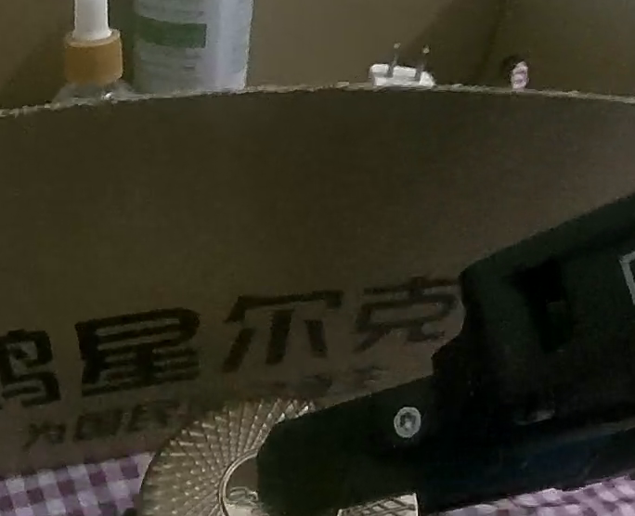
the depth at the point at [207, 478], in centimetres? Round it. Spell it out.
Twelve centimetres.
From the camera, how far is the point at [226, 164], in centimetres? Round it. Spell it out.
Thirteen centimetres.
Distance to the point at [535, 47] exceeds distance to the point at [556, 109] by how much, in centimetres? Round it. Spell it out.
Nineteen centimetres.
